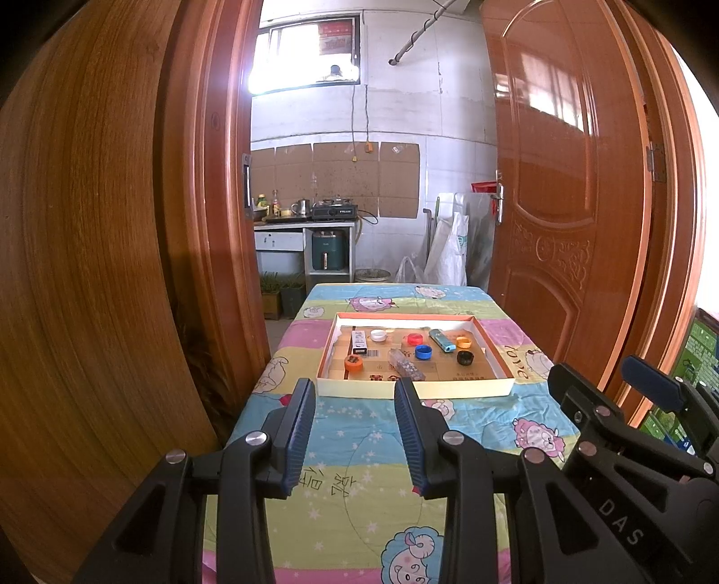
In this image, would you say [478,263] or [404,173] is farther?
[404,173]

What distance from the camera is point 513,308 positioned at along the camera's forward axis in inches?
40.53

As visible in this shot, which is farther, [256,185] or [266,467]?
[256,185]

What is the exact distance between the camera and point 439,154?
1983mm

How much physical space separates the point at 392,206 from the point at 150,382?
2268 mm

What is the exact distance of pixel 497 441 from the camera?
0.965ft

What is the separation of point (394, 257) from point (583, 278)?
1.823 m

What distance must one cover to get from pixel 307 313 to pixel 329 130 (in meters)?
2.025

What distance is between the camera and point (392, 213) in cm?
221.0

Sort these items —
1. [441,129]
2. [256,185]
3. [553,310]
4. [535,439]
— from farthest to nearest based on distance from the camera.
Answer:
[256,185] > [441,129] > [553,310] > [535,439]

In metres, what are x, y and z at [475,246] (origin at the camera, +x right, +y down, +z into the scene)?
(0.816, -0.465, 1.745)

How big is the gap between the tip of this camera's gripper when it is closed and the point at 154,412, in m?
0.210

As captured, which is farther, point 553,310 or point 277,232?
point 277,232

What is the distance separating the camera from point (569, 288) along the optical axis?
0.658 metres

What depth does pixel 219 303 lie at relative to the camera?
32.5 cm

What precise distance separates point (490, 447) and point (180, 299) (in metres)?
0.432

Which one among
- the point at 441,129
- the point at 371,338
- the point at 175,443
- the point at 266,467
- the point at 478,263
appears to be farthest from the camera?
the point at 441,129

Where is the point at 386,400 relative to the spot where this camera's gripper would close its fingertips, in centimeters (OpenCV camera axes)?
(4.2, 8.9, 25.3)

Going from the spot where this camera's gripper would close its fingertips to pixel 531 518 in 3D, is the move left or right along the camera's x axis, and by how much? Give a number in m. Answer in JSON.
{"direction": "right", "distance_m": 0.044}

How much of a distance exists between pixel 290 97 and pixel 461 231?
6.168 ft

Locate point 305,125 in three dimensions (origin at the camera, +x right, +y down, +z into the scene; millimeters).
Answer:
(-443, -1622, 1934)

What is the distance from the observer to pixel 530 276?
889 mm

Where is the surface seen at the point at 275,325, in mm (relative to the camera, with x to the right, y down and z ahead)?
(-624, 86, 2034)

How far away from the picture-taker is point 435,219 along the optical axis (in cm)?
217.2

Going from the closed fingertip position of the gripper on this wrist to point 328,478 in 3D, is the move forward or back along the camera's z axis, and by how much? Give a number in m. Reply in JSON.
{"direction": "forward", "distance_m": 0.131}

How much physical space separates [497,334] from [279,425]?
58.4 cm

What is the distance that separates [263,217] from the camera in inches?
74.39
